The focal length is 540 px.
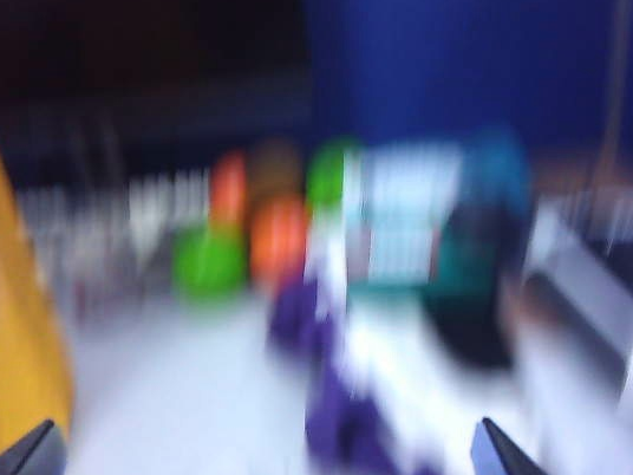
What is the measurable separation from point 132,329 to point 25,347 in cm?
17.4

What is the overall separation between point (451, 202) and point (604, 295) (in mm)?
125

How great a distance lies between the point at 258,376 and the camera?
46.2 centimetres

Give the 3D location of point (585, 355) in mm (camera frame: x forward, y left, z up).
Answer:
(350, -173, -76)

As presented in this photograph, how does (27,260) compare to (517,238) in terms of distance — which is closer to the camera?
(517,238)

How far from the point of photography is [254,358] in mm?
484

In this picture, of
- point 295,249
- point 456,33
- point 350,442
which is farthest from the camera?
point 456,33

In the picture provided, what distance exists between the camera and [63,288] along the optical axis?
2.087 feet

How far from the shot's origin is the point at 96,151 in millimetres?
717

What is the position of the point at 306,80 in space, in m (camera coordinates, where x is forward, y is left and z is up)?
(0.575, 0.011, 0.169)

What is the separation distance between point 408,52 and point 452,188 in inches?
10.75

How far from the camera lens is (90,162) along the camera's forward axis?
72.4 cm

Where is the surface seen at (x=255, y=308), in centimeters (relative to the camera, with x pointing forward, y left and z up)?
(55.7, 6.3, -7.4)

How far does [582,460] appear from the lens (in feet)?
0.998

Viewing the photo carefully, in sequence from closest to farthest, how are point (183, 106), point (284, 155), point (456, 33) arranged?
point (183, 106)
point (456, 33)
point (284, 155)

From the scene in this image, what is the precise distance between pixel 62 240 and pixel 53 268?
50mm

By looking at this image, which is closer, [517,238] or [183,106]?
[517,238]

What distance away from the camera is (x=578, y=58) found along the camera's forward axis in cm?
66.8

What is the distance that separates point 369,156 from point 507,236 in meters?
0.377

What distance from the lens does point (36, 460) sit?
3.35 inches

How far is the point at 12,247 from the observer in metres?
0.407

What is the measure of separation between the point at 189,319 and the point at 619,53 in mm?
601

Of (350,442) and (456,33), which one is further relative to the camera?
(456,33)
